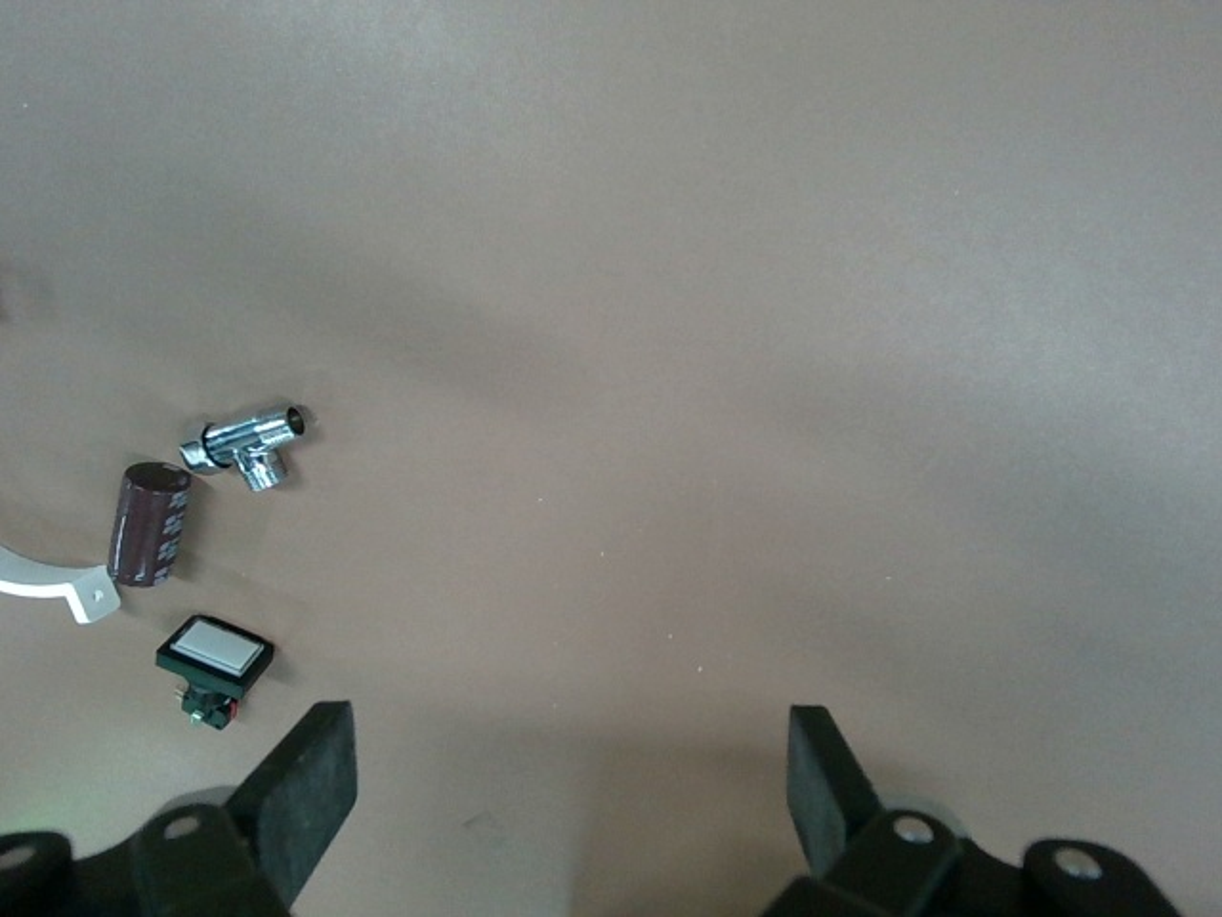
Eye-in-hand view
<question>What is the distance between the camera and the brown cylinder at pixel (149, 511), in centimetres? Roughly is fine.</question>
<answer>About 37 centimetres from the camera.</answer>
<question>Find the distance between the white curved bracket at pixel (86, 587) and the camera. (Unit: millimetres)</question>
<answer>Close to 400 millimetres.</answer>
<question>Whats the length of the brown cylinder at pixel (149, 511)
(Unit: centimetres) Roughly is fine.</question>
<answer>About 7 centimetres, I think.</answer>
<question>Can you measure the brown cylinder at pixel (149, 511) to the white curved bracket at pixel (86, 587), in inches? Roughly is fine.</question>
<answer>Just about 3 inches.</answer>
